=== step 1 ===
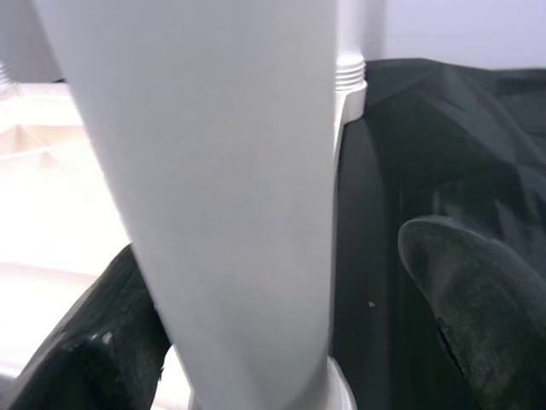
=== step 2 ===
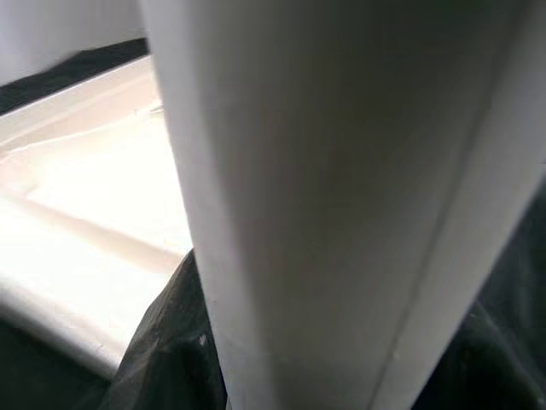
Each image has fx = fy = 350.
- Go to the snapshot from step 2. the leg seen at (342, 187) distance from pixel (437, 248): 53mm
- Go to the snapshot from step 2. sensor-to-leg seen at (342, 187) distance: 41mm
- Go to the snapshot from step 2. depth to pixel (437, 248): 82mm
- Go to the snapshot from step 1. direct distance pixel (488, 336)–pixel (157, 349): 63mm
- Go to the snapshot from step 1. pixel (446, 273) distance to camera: 76mm
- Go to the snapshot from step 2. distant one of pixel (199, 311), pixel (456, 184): Pixel (456, 184)
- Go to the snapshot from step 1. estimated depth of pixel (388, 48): 491mm
